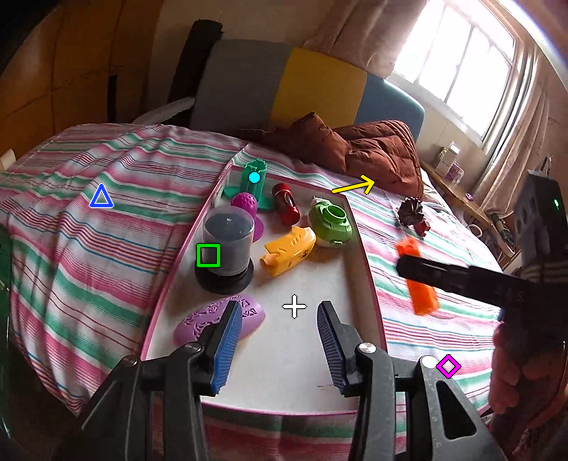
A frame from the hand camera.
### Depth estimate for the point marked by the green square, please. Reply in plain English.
I'd say 173 mm.

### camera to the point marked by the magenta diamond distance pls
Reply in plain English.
I'd estimate 190 mm.

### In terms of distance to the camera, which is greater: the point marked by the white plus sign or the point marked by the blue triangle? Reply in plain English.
It would be the point marked by the blue triangle.

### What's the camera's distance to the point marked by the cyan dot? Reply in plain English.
About 258 mm.

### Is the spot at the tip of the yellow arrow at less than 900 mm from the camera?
Yep

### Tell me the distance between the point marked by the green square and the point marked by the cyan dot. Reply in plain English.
130 mm or so.

